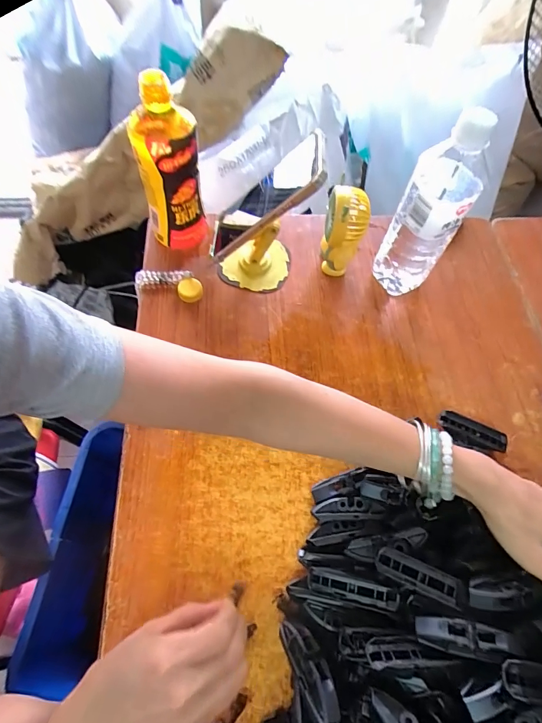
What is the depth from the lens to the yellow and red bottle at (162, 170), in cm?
45.1
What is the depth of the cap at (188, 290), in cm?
48.2
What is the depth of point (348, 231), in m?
0.455
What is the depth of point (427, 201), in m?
0.392
